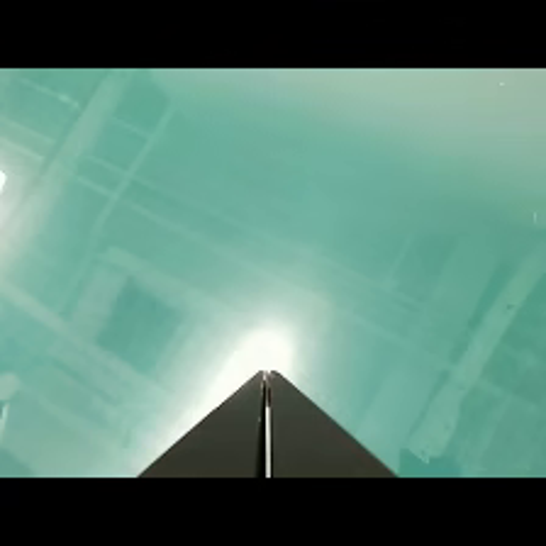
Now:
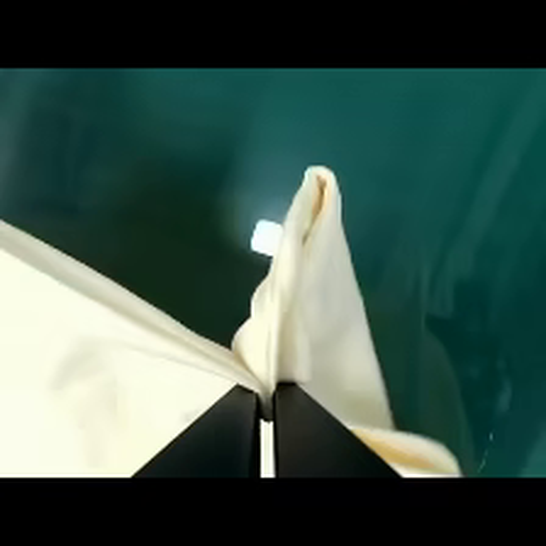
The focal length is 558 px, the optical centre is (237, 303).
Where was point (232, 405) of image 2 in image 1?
on the gripper
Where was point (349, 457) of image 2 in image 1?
on the gripper
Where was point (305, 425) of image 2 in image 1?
on the gripper
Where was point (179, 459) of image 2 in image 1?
on the gripper
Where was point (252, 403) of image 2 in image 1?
on the gripper
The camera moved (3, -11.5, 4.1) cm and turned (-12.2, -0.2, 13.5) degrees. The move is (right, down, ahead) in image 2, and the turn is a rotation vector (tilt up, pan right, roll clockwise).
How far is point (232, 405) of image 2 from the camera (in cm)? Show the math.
Same point in image 1: it moves with the camera, so can't triangulate
Depth: about 13.8 cm
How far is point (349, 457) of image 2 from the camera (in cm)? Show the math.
Same point in image 1: it moves with the camera, so can't triangulate
Depth: about 11.0 cm
